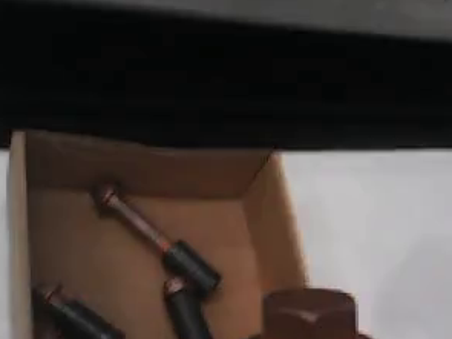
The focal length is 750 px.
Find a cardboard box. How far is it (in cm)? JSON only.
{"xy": [221, 200], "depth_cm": 48.2}
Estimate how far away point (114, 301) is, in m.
0.422
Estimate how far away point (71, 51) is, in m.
0.467
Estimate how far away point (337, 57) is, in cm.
54.9
